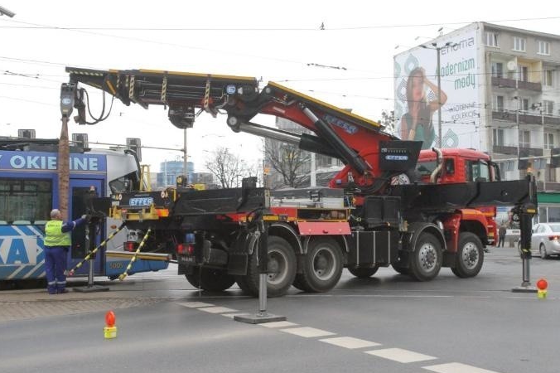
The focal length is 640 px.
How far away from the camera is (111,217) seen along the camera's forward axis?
12.9 meters

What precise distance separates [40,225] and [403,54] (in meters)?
59.5

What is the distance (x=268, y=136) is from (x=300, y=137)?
74cm

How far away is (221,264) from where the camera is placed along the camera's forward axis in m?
11.9

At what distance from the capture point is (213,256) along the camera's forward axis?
38.7ft

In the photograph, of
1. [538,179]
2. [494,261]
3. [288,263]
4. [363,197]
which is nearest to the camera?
[288,263]

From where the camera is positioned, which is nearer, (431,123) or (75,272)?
(75,272)

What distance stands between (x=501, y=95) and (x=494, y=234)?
46215mm

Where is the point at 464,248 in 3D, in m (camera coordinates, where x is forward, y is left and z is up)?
(16.40, -4.68, -1.57)

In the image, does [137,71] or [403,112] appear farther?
[403,112]

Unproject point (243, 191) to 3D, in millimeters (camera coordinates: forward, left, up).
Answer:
(11153, 630, -94)

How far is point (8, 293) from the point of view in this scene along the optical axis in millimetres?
13436

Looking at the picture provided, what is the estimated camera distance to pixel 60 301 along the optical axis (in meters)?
12.1

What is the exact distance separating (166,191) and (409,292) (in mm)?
5484

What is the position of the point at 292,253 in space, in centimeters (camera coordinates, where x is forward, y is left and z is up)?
(1239, -23, -129)

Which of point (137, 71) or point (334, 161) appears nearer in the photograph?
point (137, 71)

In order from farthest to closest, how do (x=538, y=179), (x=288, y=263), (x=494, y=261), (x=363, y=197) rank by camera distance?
(x=538, y=179)
(x=494, y=261)
(x=363, y=197)
(x=288, y=263)

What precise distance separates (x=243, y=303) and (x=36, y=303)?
388 centimetres

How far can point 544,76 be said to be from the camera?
63.0 metres

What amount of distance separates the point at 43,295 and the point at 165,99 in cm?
473

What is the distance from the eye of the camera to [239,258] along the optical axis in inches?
464

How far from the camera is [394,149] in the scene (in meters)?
15.0

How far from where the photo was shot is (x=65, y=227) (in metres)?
12.8
